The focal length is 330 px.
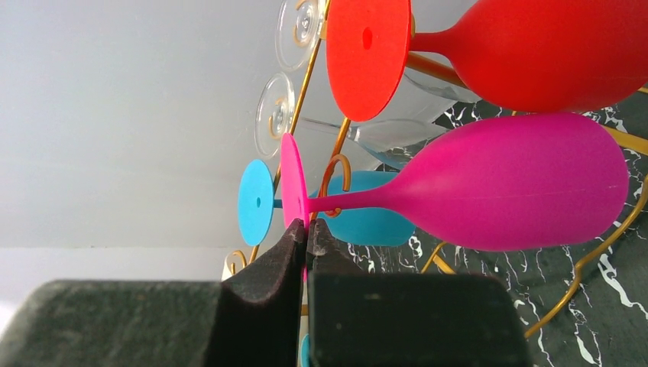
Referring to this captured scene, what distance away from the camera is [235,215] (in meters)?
0.839

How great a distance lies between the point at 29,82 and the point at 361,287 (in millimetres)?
538

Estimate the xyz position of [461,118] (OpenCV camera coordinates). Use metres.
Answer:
(0.213, -0.107, 0.515)

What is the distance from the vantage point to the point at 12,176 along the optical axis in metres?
0.548

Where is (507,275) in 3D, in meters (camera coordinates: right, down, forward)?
(0.240, 0.116, 0.430)

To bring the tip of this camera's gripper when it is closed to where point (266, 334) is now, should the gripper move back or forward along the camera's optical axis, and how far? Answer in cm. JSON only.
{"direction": "back", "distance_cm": 9.7}

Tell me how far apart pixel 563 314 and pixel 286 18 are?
0.423 m

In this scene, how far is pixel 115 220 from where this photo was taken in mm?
753

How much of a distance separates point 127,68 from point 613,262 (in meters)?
0.591

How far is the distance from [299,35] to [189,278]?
86.8 cm

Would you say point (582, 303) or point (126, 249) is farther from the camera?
point (126, 249)

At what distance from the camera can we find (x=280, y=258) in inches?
3.78

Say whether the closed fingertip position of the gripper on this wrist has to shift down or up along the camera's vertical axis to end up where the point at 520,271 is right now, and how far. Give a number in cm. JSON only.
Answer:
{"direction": "down", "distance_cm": 9.0}

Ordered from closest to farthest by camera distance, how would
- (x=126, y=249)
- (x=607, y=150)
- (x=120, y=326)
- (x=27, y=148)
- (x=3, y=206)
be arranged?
(x=120, y=326)
(x=607, y=150)
(x=27, y=148)
(x=3, y=206)
(x=126, y=249)

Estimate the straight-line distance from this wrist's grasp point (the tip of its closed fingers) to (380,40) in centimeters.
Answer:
9.4

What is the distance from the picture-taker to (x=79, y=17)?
0.345 meters

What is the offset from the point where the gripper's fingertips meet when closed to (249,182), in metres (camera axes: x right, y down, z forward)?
(-0.062, -0.022, 0.158)

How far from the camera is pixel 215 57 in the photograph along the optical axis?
16.09 inches

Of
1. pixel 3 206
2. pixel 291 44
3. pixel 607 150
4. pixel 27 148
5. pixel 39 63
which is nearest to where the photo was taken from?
pixel 607 150

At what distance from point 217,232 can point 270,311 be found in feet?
3.046

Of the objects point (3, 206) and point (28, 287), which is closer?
point (3, 206)

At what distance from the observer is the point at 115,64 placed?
0.399 m

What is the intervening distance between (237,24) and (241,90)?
105 millimetres

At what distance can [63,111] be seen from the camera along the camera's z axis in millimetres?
449

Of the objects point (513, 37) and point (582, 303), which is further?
point (582, 303)

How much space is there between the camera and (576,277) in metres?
0.363

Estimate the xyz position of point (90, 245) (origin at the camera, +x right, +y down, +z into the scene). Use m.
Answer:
(-0.603, 0.152, 0.844)
